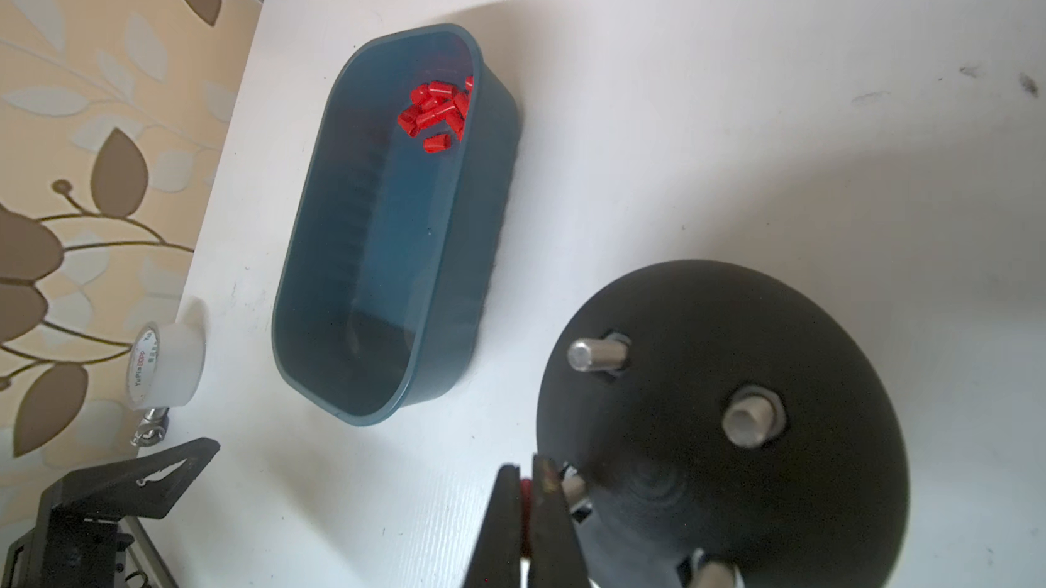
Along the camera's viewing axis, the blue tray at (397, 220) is 36cm out.
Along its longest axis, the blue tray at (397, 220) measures 25cm.
